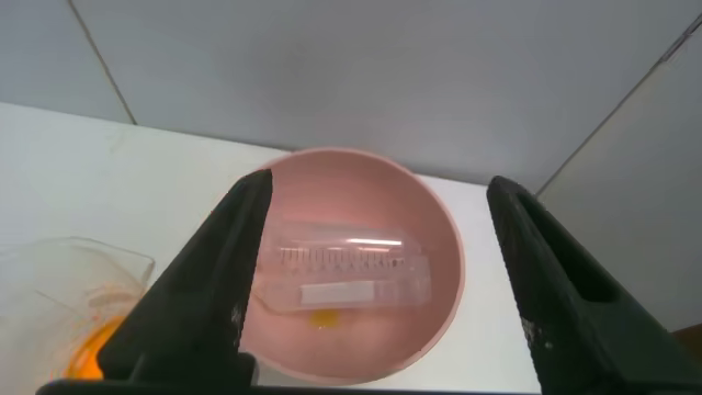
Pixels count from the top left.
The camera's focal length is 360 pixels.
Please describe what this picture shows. Between two dark gripper fingers, a pink bowl holding a clear plastic object sits on a white surface against a grey wall, with a translucent item and something orange at the left.
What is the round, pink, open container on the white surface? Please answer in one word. Bowl
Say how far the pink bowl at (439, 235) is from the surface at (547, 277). 15.2cm
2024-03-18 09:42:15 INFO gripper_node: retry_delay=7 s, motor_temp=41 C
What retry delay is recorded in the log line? The recorded retry delay is 7 s.
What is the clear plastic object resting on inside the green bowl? The bowl is pink, not green.
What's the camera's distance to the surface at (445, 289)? 21.9cm
